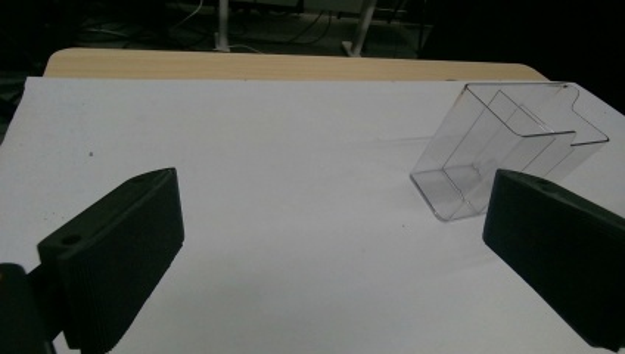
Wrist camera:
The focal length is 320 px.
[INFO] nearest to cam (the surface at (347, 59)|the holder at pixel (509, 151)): the holder at pixel (509, 151)
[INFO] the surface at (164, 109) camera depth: 31 cm
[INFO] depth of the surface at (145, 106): 30 cm
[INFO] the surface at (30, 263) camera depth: 19 cm
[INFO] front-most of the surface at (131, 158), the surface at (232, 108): the surface at (131, 158)
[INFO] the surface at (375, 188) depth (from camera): 29 cm
